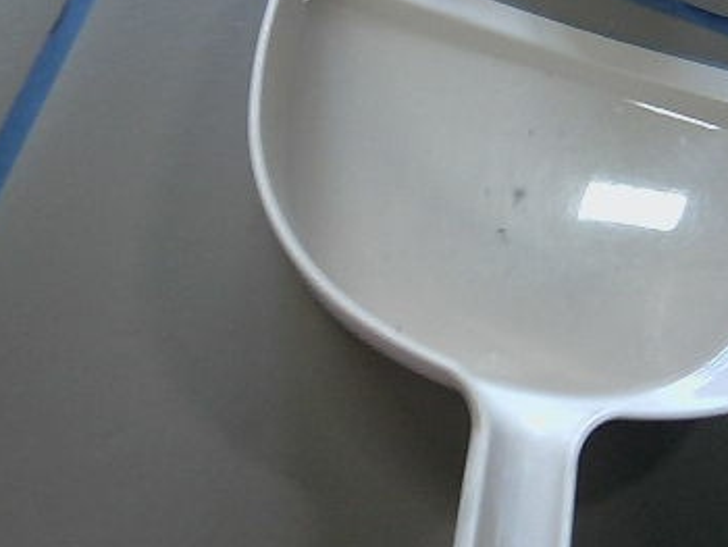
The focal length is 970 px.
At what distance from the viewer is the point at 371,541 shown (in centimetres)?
32.4

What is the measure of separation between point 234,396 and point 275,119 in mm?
102

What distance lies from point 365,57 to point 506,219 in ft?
0.274

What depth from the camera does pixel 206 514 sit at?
31.9 centimetres

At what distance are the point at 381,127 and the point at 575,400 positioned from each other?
0.122 m

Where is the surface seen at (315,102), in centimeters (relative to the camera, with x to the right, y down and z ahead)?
(-1.8, -6.4, 36.2)

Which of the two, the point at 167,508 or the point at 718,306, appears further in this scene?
the point at 718,306

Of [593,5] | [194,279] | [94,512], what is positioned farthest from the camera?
[593,5]

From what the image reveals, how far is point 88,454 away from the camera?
319 millimetres

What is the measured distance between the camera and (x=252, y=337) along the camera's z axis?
0.336m

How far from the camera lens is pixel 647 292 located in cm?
36.1

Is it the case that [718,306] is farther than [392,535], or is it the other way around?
[718,306]

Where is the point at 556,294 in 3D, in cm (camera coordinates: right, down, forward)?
(7.1, 0.8, 35.5)

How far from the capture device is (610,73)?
0.385m

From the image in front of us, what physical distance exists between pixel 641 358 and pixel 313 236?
12.7cm

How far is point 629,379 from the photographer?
0.350 m

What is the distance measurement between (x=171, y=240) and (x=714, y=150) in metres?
0.215

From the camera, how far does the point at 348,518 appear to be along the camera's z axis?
325mm

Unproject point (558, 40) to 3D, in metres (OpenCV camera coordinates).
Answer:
(0.079, -0.094, 0.385)

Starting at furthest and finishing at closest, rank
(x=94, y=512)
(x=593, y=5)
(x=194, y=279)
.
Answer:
(x=593, y=5) > (x=194, y=279) > (x=94, y=512)

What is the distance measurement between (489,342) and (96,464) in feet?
0.456

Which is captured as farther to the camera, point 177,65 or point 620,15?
point 620,15

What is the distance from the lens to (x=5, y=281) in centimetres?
32.9
